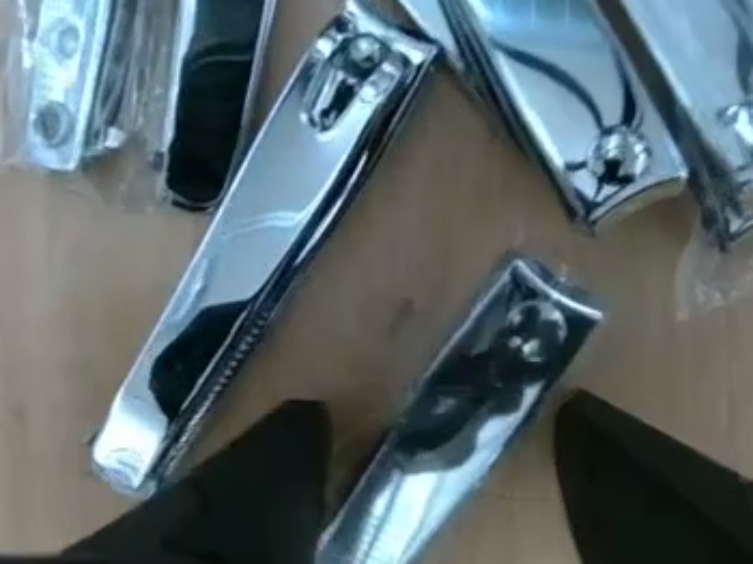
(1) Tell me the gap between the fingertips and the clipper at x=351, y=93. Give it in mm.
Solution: 50 mm
